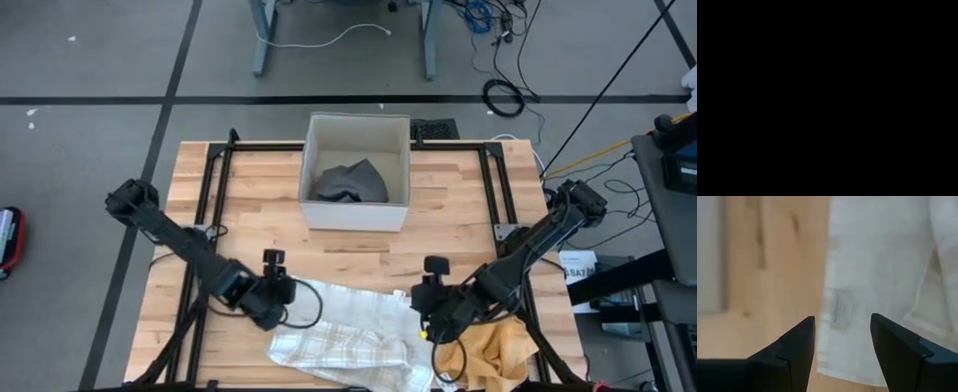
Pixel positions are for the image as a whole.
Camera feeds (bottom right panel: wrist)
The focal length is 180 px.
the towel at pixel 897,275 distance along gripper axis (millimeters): 94
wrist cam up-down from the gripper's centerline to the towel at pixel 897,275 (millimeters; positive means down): -7
